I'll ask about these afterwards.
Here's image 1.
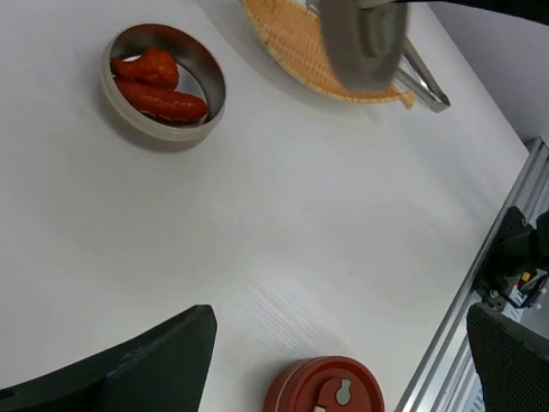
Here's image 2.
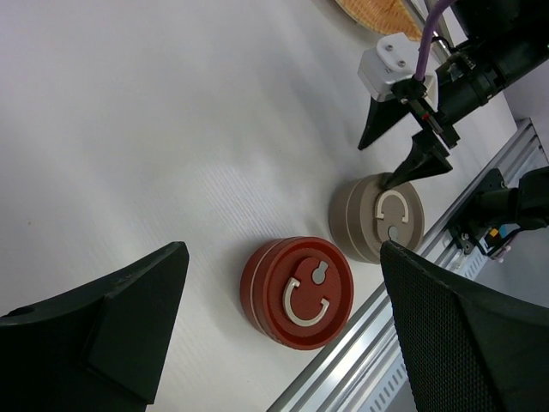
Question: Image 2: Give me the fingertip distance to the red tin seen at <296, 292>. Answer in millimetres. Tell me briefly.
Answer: Roughly 202 millimeters.

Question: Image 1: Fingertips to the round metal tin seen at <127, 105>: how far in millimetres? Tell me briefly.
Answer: My estimate: 337 millimeters.

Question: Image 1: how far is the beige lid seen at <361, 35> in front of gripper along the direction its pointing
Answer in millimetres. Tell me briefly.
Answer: 191 millimeters.

